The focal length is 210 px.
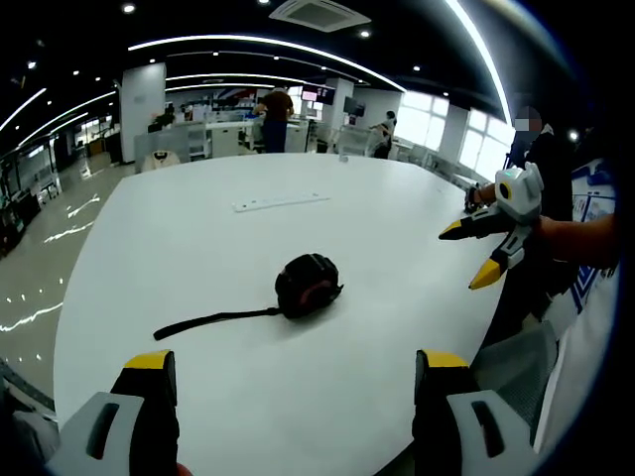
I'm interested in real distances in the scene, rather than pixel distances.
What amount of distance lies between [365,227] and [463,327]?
1.140 feet

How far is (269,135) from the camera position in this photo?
2731mm

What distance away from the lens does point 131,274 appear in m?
0.296

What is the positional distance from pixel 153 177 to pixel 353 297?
885 millimetres

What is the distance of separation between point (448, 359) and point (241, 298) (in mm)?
286

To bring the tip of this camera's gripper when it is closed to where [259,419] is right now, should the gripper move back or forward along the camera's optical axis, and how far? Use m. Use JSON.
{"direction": "forward", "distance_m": 0.059}

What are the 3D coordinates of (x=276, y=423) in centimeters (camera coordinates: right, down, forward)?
(-3.2, 19.1, 17.4)

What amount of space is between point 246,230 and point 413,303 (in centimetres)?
37.4

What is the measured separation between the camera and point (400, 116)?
492.4cm

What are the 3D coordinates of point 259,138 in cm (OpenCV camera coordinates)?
(-72.6, -179.3, 296.1)

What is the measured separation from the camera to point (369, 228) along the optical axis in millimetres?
536

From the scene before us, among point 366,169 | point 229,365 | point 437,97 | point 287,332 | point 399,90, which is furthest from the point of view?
point 399,90

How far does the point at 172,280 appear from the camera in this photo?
0.308m

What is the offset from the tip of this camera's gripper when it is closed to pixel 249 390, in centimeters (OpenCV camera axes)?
(-6.9, 10.5, 8.7)

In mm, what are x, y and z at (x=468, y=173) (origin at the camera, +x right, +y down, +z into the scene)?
(3877, -1848, 3614)

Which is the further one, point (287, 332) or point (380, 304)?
point (380, 304)

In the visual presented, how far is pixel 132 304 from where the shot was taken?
0.819ft

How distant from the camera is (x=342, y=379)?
8.98 inches

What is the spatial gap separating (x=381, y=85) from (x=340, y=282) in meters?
7.305

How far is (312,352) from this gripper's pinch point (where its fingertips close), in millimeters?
158

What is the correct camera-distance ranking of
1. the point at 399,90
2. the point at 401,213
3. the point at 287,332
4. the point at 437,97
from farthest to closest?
the point at 399,90 → the point at 437,97 → the point at 401,213 → the point at 287,332

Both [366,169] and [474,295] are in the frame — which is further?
[366,169]

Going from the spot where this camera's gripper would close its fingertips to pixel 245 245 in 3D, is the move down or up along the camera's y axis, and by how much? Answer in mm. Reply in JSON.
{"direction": "up", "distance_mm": 70}

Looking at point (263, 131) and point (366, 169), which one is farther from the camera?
point (263, 131)

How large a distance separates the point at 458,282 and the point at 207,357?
53.5 centimetres

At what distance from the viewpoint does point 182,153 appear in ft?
4.129

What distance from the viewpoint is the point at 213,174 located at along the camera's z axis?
0.727 meters
